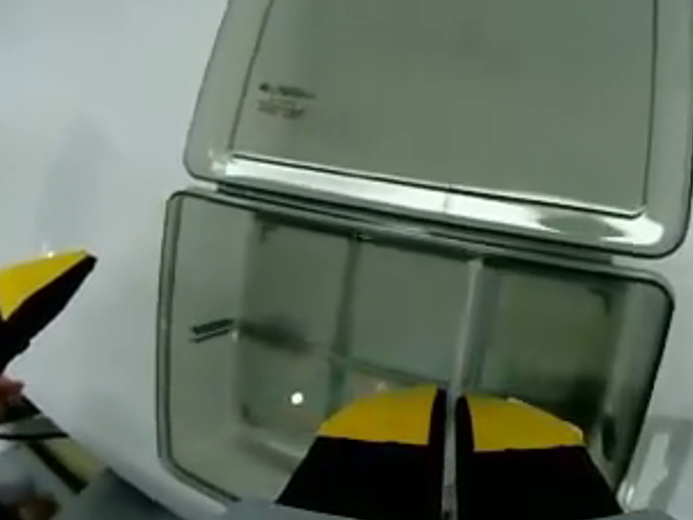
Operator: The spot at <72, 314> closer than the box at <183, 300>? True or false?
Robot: False
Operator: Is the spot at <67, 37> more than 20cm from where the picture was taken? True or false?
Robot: True
